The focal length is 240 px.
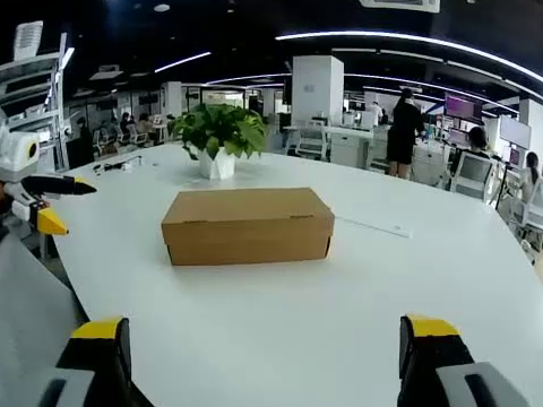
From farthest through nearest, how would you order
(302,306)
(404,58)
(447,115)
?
(404,58), (447,115), (302,306)

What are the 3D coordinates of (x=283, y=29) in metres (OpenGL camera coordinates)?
(0.257, 3.378, -3.724)

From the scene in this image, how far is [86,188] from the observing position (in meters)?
0.313

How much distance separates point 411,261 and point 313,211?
239 mm

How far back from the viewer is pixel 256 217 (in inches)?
15.31

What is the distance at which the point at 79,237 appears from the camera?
463 millimetres

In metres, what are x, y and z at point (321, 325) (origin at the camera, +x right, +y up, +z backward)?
(0.070, -0.165, -0.290)

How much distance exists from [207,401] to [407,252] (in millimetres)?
468

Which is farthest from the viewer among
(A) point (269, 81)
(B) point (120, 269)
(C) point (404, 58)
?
(A) point (269, 81)

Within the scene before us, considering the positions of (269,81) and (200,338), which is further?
(269,81)

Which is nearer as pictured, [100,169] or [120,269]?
[120,269]

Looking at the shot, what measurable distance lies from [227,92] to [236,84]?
0.334 m

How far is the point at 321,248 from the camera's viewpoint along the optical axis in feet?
1.411

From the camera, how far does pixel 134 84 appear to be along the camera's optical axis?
551.7 cm

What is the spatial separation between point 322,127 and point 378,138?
0.829m

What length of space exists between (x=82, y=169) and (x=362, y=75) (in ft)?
21.539

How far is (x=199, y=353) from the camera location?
0.240 meters

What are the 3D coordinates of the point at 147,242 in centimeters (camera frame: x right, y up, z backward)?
(-27.3, -8.4, -47.0)

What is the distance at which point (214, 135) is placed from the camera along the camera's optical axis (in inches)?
31.29

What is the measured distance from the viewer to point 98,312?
269 mm

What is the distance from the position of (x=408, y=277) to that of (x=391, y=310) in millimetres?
103

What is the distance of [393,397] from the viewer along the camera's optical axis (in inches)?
6.85

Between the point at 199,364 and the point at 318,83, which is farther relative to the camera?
the point at 318,83
